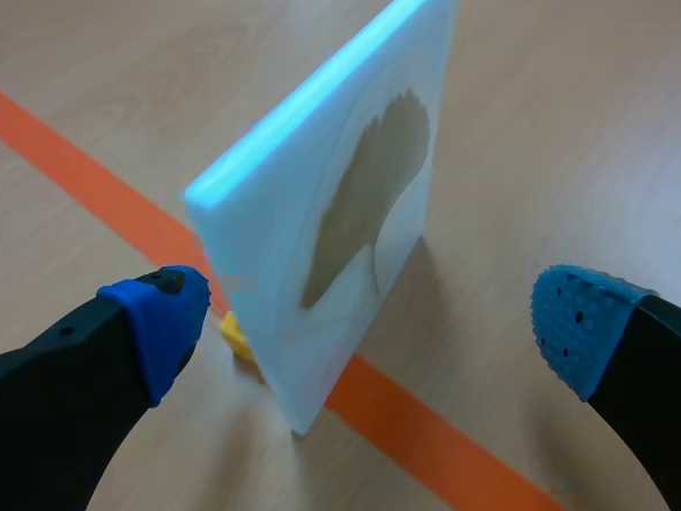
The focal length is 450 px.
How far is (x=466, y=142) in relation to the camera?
204 millimetres

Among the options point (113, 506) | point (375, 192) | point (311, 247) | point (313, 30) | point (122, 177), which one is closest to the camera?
point (311, 247)

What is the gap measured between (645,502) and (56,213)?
0.23 m

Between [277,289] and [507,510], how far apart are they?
3.84 inches

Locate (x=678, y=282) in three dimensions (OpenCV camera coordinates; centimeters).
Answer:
(12.1, 1.0, 16.1)

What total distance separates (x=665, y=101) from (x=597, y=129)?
4.1 centimetres

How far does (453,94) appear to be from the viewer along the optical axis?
8.76 inches

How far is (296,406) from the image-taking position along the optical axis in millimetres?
118

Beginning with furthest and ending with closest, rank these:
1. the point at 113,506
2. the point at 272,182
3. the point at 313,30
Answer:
1. the point at 313,30
2. the point at 113,506
3. the point at 272,182

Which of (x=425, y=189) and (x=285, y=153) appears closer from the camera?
(x=285, y=153)

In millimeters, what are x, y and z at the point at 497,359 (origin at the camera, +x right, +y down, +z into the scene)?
(52, 35, 148)

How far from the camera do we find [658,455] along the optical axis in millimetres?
78

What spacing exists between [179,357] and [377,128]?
0.07 metres

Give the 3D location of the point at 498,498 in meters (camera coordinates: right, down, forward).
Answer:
(0.045, 0.069, 0.125)

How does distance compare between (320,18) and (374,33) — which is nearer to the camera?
(374,33)

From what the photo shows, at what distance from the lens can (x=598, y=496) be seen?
125mm

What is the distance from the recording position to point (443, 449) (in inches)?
5.24

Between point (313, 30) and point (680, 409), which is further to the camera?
point (313, 30)

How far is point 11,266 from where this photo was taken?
6.97 inches

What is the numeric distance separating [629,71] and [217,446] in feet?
0.83

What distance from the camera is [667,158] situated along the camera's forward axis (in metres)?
0.19

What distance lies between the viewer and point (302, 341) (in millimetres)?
103

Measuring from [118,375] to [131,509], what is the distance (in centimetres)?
7.0
